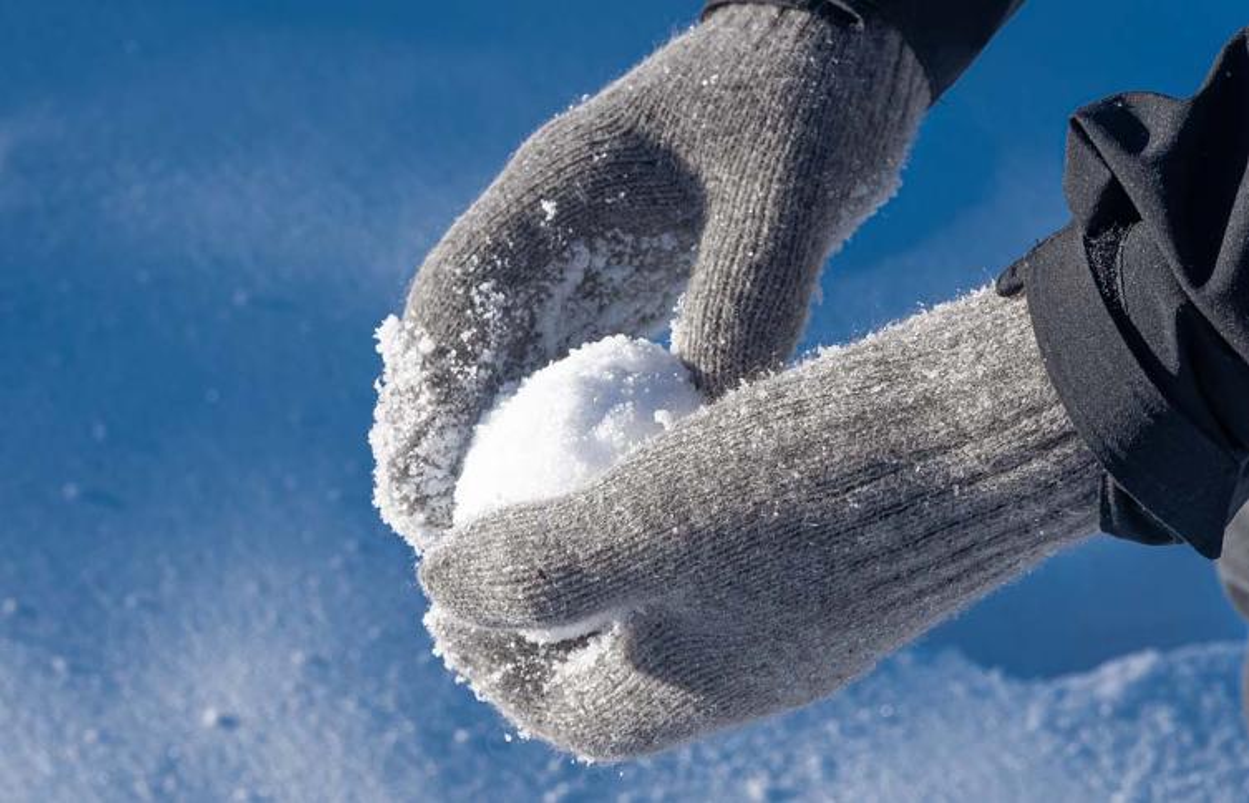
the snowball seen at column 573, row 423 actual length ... 9 cm
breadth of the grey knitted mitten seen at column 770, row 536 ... 9 cm
